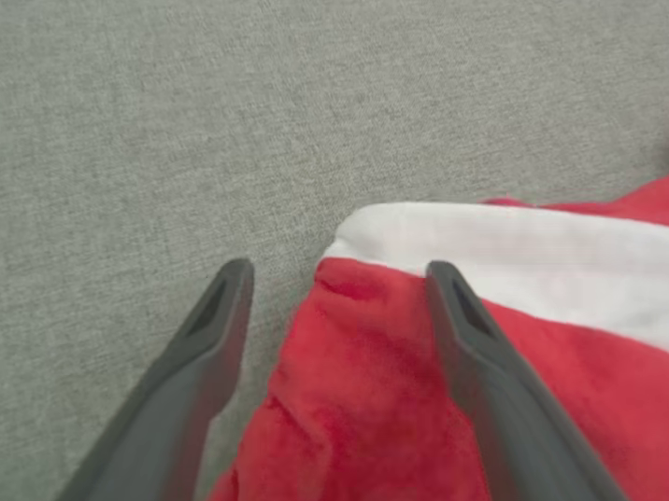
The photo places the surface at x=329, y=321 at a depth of 111 mm.
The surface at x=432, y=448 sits 99 mm from the camera.
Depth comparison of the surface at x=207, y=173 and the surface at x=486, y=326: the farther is the surface at x=207, y=173.
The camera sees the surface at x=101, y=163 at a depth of 153 mm.
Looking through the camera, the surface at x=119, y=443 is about 65 mm away.
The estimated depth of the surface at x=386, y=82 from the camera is 180 mm.
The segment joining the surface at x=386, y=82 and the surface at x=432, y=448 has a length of 137 mm.
